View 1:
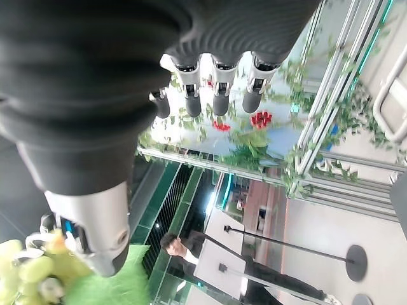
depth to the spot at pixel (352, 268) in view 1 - 56.7 in.
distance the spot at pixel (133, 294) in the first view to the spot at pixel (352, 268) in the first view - 72.7 in.
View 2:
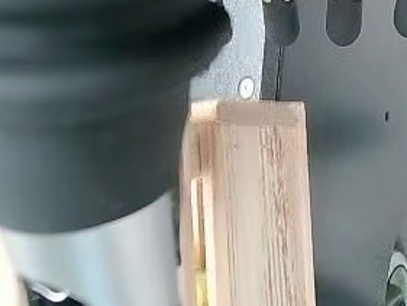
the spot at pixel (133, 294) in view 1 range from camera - 7.7 in.
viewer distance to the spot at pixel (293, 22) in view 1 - 2.9 in.
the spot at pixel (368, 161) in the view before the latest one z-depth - 43.6 in.
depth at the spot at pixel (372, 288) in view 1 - 48.1 in.
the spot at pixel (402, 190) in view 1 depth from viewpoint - 24.3 in.
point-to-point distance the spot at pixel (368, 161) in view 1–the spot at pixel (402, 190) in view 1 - 23.2 in.
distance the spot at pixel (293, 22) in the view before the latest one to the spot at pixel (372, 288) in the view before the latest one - 69.7 in.
